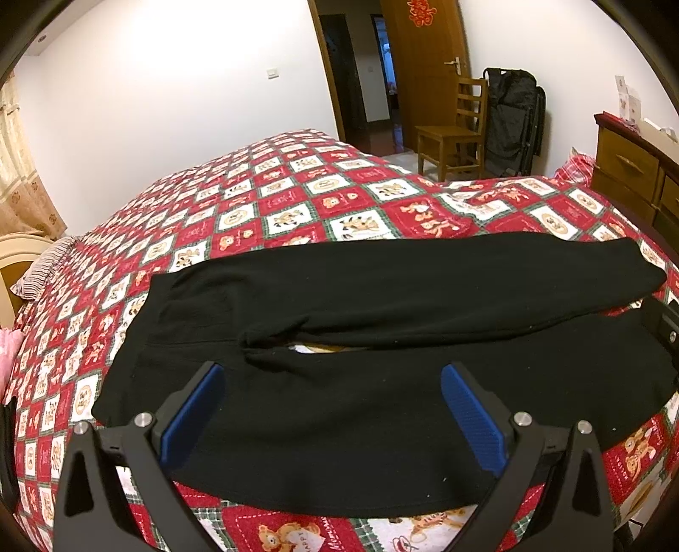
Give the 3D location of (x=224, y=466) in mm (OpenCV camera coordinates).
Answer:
(-87, 143, 161)

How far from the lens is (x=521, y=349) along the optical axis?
0.175 meters

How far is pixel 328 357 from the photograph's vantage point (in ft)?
0.711

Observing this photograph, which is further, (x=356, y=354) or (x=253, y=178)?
(x=253, y=178)

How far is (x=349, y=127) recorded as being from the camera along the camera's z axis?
331.3 cm

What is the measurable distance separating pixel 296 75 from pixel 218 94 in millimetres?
655

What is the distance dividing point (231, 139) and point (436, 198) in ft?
6.394

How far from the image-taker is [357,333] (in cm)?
22.8

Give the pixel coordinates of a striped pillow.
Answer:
(47,268)

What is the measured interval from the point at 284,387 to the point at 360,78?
4295 mm

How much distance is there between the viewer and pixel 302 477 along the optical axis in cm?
15.0

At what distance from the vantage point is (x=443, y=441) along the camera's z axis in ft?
0.487

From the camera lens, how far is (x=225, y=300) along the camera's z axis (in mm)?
299

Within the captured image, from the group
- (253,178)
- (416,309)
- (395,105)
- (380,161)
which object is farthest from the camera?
(395,105)

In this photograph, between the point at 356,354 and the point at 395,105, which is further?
the point at 395,105

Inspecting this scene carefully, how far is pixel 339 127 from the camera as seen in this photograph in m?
2.007

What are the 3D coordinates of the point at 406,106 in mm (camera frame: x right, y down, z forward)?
(744, -1826, 2043)

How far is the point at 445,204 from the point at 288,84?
2050mm

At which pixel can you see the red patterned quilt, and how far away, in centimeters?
[255,204], 50.8 centimeters
